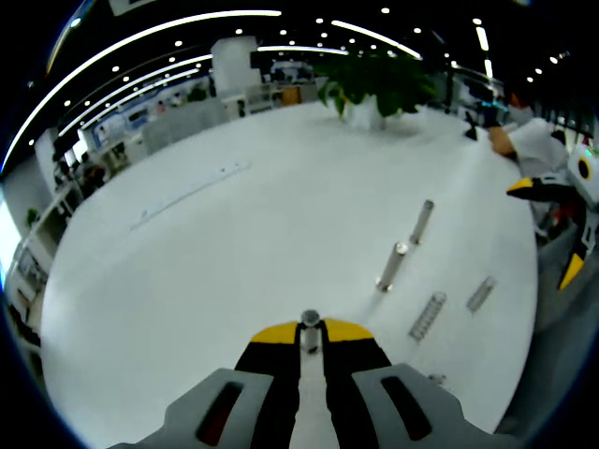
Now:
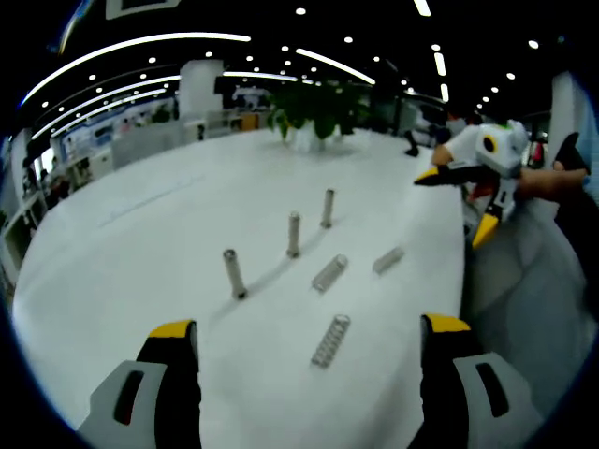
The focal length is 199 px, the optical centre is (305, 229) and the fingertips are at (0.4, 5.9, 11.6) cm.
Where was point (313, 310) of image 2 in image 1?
[413, 362]
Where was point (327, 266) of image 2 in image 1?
[425, 306]
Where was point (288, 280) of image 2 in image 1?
[380, 323]
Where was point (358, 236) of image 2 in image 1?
[450, 255]
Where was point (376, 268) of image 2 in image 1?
[471, 306]
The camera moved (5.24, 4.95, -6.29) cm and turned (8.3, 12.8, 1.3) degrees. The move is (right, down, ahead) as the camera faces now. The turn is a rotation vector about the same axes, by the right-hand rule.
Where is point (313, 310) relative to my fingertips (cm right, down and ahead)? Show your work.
Match in image 1: (413, 362)
Lens distortion: too large to triangulate
Depth by eye ≈ 18.2 cm
Right of the camera ≈ 0.7 cm
Down from the camera ≈ 7.8 cm
From the fingertips = (right, down, depth) − fingertips = (0.7, 7.8, 18.2) − (0.4, 5.9, 11.6) = (0.3, 1.9, 6.6) cm
Between the fingers? no
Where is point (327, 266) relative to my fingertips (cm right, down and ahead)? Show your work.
Match in image 1: (425, 306)
Lens distortion: too large to triangulate
Depth by eye ≈ 22.1 cm
Right of the camera = (x − centre x) × depth / focal length = (327 − 305) × 22.1 / 199 = 2.4 cm
Down from the camera = (y − centre y) × depth / focal length = (266 − 229) × 22.1 / 199 = 4.1 cm
From the fingertips = (right, down, depth) − fingertips = (2.4, 4.1, 22.1) − (0.4, 5.9, 11.6) = (2.0, -1.8, 10.5) cm
Between the fingers? no
